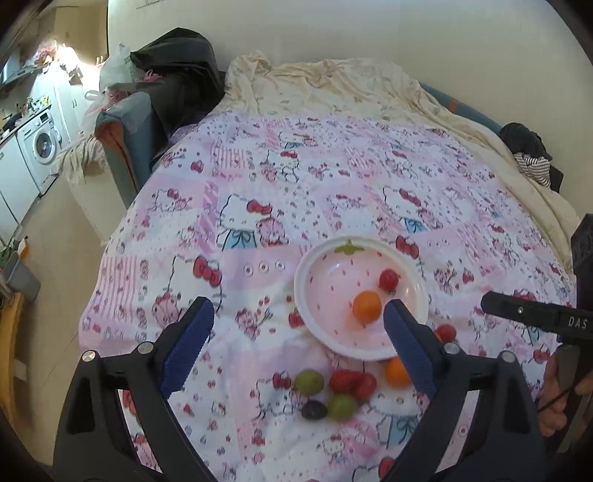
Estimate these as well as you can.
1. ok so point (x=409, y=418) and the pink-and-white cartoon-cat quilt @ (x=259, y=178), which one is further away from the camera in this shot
the pink-and-white cartoon-cat quilt @ (x=259, y=178)
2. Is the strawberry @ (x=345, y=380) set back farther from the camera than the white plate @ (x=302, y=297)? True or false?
false
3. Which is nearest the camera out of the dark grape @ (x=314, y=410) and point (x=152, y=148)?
the dark grape @ (x=314, y=410)
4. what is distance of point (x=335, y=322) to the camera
28.4 centimeters
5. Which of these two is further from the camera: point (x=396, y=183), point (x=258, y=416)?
point (x=396, y=183)
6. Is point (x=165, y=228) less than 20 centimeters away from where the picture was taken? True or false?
false
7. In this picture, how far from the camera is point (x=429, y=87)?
102.8 centimeters
